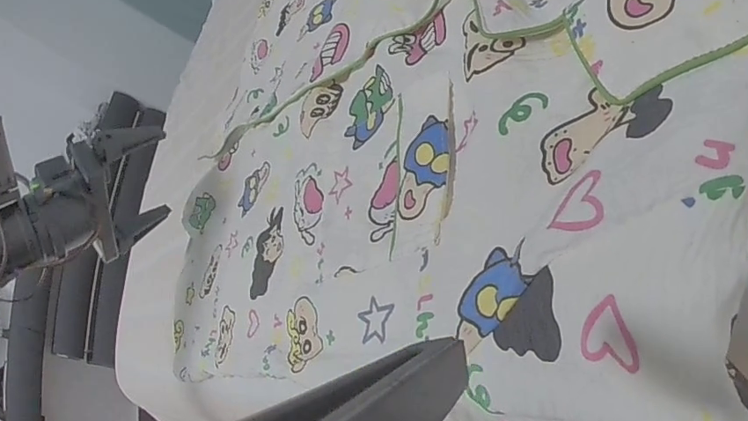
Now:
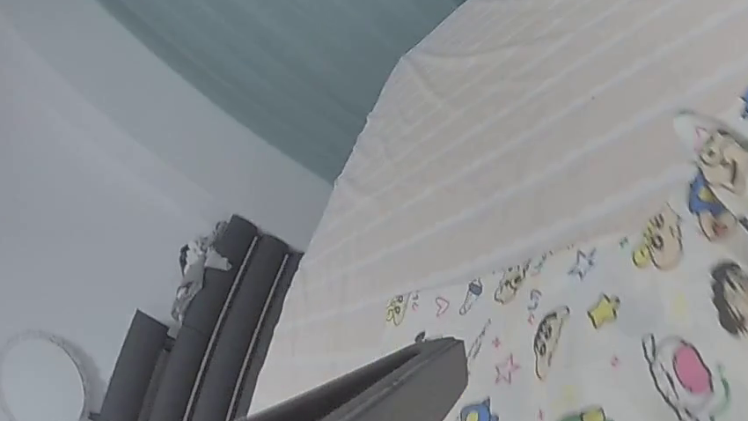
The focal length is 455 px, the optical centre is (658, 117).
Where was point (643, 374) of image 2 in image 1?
out of view
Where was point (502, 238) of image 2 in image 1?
out of view
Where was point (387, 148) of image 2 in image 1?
out of view
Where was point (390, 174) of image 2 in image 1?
out of view
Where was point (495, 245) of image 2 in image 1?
out of view
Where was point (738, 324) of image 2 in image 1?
out of view
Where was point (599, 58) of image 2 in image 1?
out of view
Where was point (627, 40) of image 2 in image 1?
out of view
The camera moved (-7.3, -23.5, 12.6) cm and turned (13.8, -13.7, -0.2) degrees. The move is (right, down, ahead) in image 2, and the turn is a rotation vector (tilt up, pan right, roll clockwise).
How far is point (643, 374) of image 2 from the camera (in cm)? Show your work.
Match in image 1: out of view, so can't triangulate
Estimated depth: about 25.0 cm
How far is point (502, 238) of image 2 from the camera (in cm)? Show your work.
Match in image 1: out of view, so can't triangulate
Estimated depth: about 42.2 cm
